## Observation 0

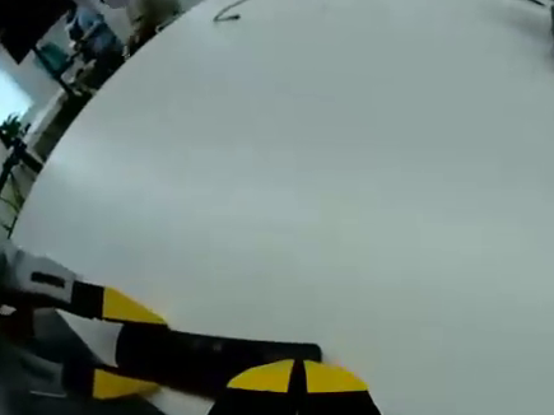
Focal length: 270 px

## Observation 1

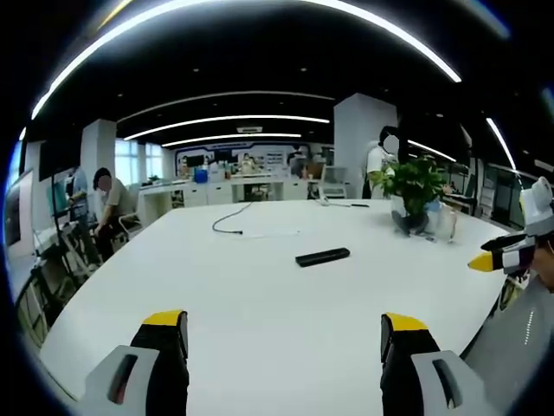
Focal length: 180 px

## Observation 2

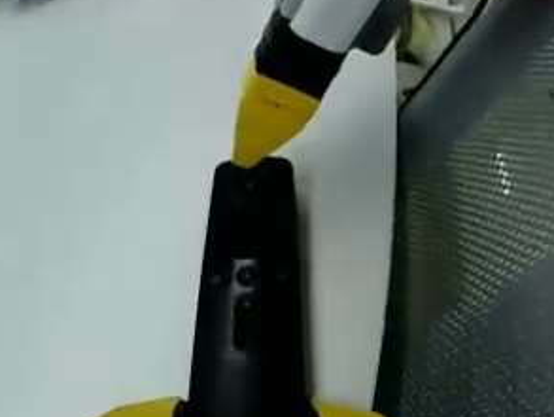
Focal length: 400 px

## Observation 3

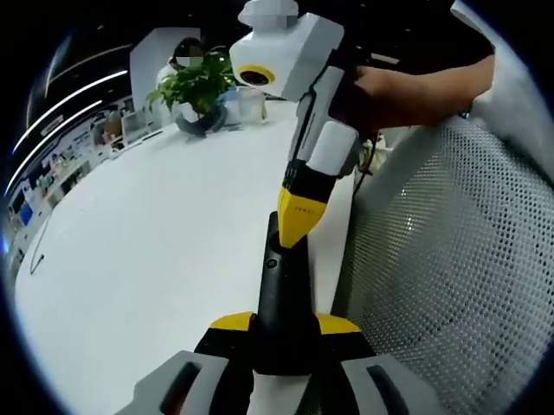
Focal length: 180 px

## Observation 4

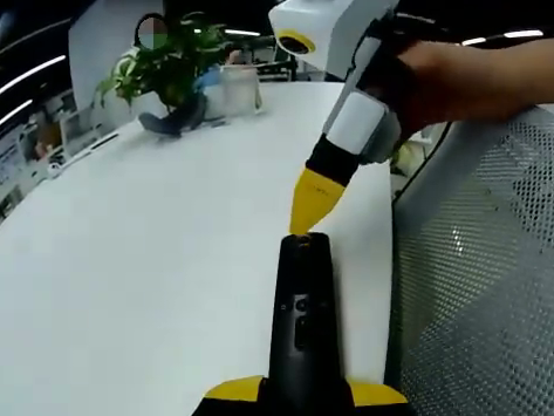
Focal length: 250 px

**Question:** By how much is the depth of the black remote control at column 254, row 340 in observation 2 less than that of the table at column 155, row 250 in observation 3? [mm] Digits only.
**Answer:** 51

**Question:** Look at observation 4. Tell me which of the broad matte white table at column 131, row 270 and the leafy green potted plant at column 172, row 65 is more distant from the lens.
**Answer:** leafy green potted plant

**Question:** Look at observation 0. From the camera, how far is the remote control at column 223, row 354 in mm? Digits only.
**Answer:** 133

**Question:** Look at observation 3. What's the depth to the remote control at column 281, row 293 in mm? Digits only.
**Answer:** 119

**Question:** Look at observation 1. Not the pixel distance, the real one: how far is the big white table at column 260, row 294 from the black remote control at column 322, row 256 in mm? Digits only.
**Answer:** 195

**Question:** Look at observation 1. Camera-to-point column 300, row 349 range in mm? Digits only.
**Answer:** 214

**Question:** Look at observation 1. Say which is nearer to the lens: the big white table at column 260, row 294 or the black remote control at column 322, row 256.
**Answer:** big white table

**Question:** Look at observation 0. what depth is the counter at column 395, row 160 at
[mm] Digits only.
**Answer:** 177

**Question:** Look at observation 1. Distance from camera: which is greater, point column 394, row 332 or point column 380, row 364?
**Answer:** point column 380, row 364

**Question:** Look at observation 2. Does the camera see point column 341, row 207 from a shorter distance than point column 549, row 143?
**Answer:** No.

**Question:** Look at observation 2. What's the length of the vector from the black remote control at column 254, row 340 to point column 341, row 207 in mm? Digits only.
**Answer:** 91

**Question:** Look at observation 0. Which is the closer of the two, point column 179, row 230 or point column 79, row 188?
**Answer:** point column 179, row 230

